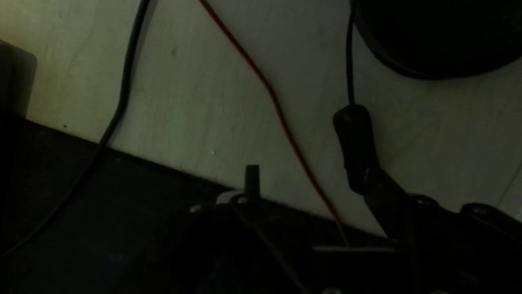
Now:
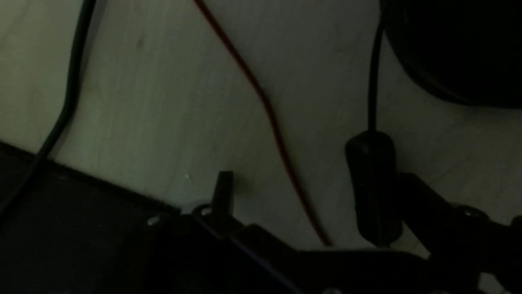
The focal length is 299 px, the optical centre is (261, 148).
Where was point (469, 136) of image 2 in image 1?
[432, 105]
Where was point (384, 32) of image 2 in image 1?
[354, 26]
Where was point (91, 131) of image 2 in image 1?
[139, 122]
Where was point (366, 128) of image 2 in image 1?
[347, 103]
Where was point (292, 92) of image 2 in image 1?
[289, 80]
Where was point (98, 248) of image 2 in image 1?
[145, 216]
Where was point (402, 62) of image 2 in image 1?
[371, 50]
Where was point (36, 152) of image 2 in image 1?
[98, 142]
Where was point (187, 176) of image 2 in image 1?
[213, 152]
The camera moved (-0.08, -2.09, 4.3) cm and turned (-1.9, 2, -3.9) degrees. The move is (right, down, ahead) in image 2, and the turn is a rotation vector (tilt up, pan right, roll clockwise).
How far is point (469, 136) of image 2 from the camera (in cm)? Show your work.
Same point in image 1: (432, 105)
Lens distortion: small
With the camera's turn undone = (432, 105) rotated by (1.9, -2, 3.9) degrees = (422, 107)
Parallax in x = 422 - 469 = -47 px
Pixels from centre = 422 - 261 = 161 px
Depth = (focal length × move right - pixels from centre × move ahead) / parallax = (299 × (-0.08) - 161 × 4.3) / (-47) = (-23.92 - 692.3) / (-47) = -716.22 / (-47) = 15.2 cm
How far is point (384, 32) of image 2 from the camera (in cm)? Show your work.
Same point in image 1: (354, 26)
Lens distortion: small
With the camera's turn undone = (354, 26) rotated by (1.9, -2, 3.9) degrees = (352, 22)
Parallax in x = 352 - 384 = -32 px
Pixels from centre = 352 - 261 = 91 px
Depth = (focal length × move right - pixels from centre × move ahead) / parallax = (299 × (-0.08) - 91 × 4.3) / (-32) = (-23.92 - 391.3) / (-32) = -415.22 / (-32) = 13.0 cm
